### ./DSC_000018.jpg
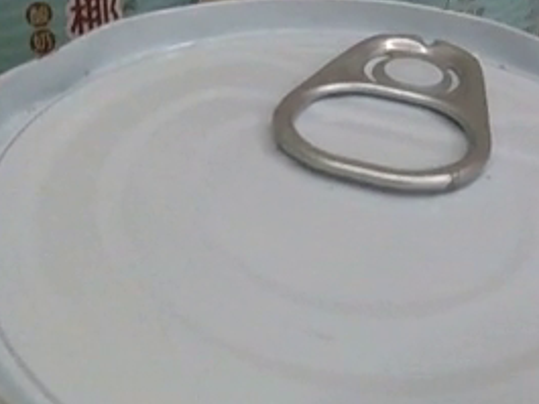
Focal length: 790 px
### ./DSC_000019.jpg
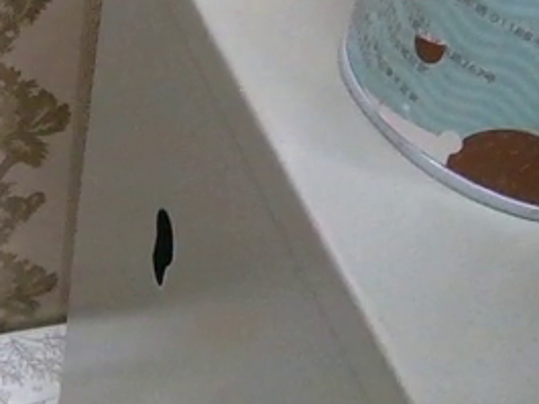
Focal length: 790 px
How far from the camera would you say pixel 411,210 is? 13.9 cm
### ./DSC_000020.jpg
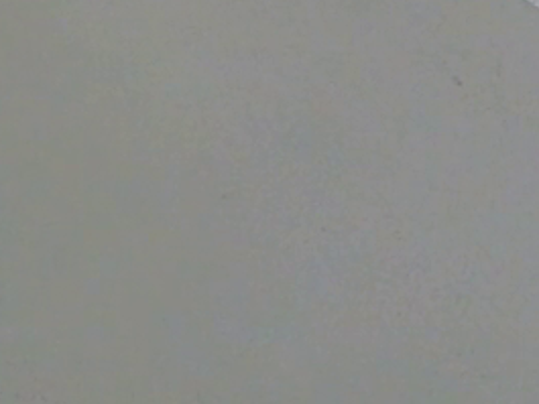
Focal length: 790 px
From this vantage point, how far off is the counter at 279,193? 17.5 cm
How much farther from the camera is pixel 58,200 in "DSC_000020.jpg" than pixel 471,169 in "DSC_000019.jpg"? 3.4 cm
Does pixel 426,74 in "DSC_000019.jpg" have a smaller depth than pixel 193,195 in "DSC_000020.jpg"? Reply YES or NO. YES
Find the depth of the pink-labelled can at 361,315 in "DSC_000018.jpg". 6.3 cm
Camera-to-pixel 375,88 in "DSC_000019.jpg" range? 15.0 cm
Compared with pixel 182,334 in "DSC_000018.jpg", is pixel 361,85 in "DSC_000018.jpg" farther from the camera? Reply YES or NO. YES
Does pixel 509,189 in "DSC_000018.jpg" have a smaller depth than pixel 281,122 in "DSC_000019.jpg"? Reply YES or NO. YES
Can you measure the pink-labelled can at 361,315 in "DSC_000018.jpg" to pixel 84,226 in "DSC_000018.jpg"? 2.5 cm
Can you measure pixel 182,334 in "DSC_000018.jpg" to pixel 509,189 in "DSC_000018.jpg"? 3.6 cm
